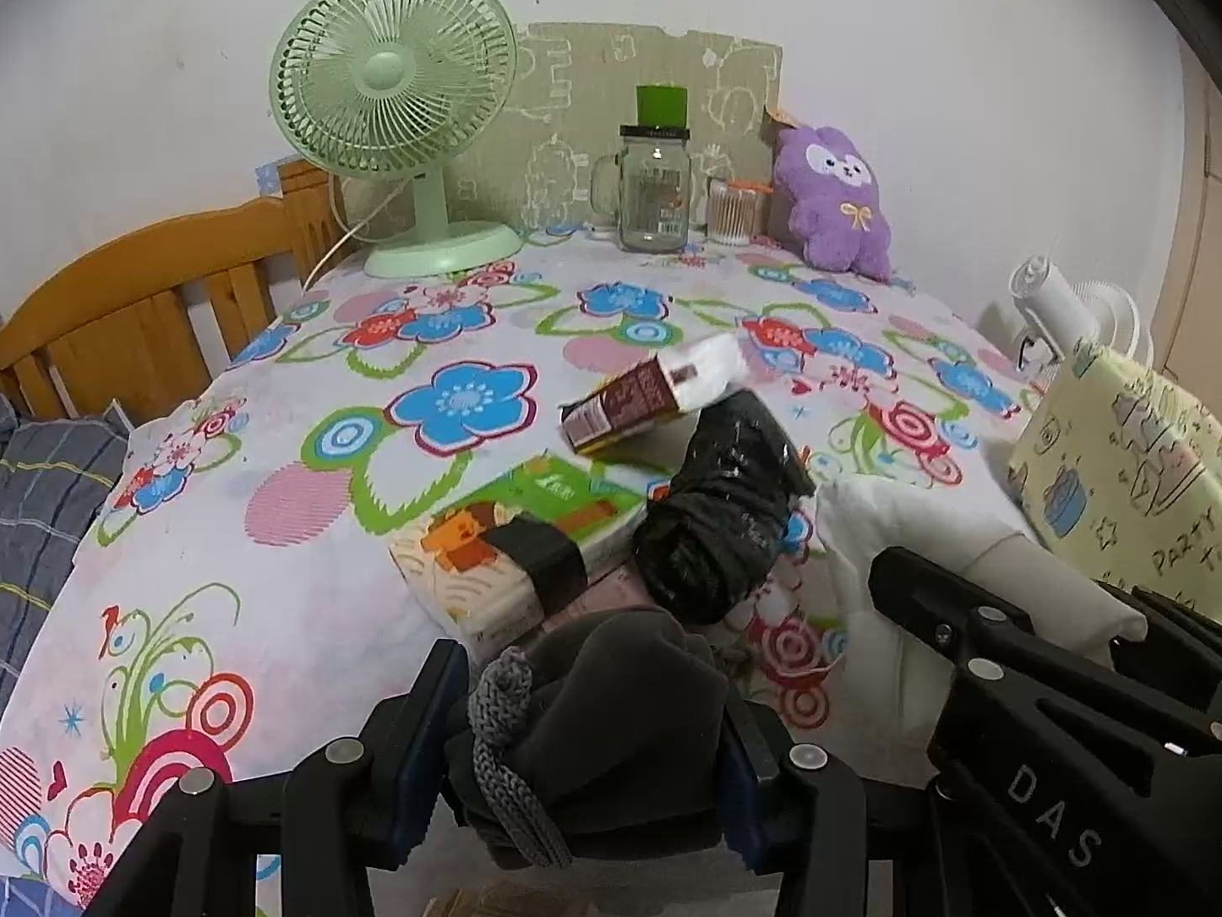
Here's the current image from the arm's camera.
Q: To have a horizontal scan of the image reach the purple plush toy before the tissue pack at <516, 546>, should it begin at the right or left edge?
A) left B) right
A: B) right
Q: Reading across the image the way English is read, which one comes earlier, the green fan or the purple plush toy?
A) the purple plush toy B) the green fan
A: B) the green fan
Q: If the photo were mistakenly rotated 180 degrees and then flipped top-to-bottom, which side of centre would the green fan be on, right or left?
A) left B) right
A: B) right
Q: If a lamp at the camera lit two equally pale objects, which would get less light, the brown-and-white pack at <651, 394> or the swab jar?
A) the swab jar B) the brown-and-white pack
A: A) the swab jar
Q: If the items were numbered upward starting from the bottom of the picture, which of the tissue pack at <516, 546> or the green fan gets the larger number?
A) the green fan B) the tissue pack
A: A) the green fan
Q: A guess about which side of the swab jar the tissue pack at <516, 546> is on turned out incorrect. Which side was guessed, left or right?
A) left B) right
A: B) right
